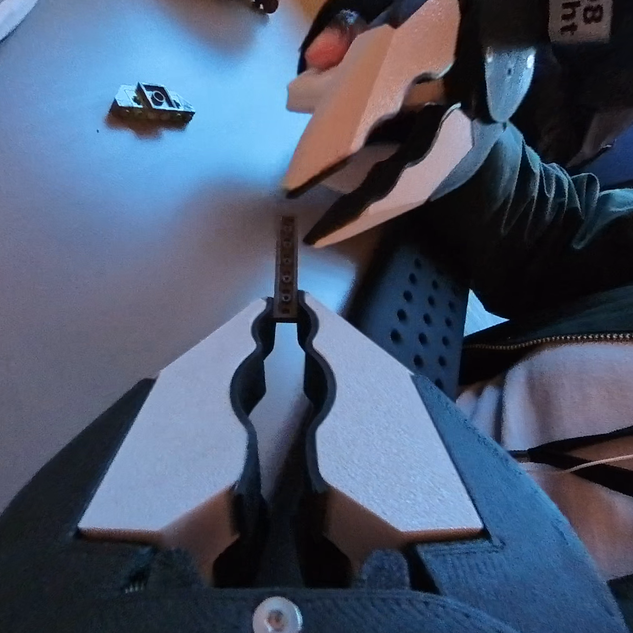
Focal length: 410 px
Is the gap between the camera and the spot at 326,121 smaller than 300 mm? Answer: yes
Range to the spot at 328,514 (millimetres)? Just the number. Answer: 70
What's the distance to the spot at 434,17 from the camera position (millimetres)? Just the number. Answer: 162
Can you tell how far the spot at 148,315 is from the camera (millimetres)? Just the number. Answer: 174
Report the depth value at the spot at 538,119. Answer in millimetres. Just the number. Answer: 994
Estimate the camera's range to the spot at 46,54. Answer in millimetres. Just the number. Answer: 191
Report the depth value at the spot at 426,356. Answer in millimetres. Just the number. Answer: 278
